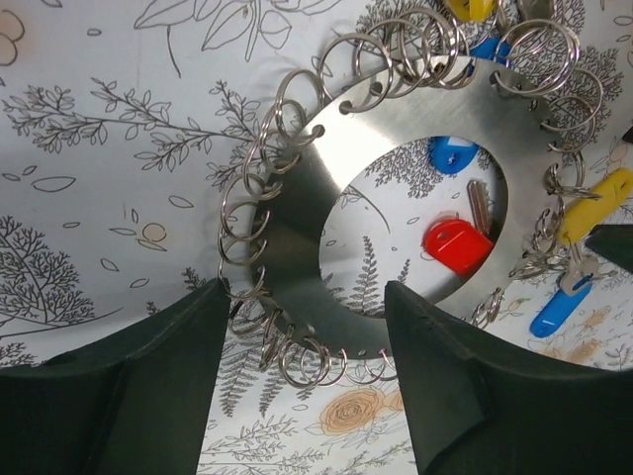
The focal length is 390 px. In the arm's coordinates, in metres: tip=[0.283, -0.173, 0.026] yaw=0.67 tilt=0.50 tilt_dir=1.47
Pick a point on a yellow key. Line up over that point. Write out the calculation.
Yellow key: at (586, 213)
Spot straight below the gripper: (299, 277)
Offset right in the picture ≈ 0.151 m
Offset up in the picture ≈ 0.005 m
Picture right, in the arm's axes = (cos(yaw), sin(yaw)) = (cos(0.67), sin(0.67)) = (0.784, 0.621)
Picture up, in the arm's axes = (-sin(yaw), cos(yaw)) = (-0.621, 0.784)
Move = offset right × picture right + offset up × picture up = 0.151 × (0.784, 0.621) + 0.005 × (-0.621, 0.784) = (0.115, 0.098) m
Target = tip + move = (0.283, -0.173) + (0.115, 0.098) = (0.398, -0.075) m
Length of the move = √(0.115² + 0.098²) = 0.151 m
Lined up before moving (within 0.02 m)? 0.151 ≥ 0.02, so no
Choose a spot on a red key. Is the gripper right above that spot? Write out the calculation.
Red key: at (453, 241)
Spot straight below the gripper: (299, 277)
Offset right in the picture ≈ 0.072 m
Offset up in the picture ≈ 0.004 m
Picture right, in the arm's axes = (cos(yaw), sin(yaw)) = (cos(0.67), sin(0.67)) = (0.784, 0.621)
Picture up, in the arm's axes = (-sin(yaw), cos(yaw)) = (-0.621, 0.784)
Move = offset right × picture right + offset up × picture up = 0.072 × (0.784, 0.621) + 0.004 × (-0.621, 0.784) = (0.054, 0.048) m
Target = tip + move = (0.283, -0.173) + (0.054, 0.048) = (0.337, -0.125) m
Length of the move = √(0.054² + 0.048²) = 0.072 m
Lined up (within 0.02 m)? 0.072 ≥ 0.02, so no
